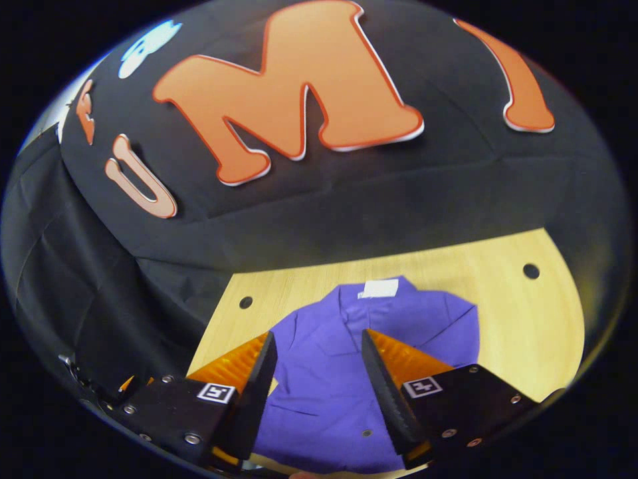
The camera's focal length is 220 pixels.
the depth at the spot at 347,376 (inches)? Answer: 14.0
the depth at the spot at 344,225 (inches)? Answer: 18.5
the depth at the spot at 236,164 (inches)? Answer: 12.8
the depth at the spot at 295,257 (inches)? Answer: 24.3
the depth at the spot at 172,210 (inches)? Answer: 17.7
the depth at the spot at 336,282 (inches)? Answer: 23.4
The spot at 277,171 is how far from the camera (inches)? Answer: 13.5
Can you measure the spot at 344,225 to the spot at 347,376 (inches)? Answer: 14.8
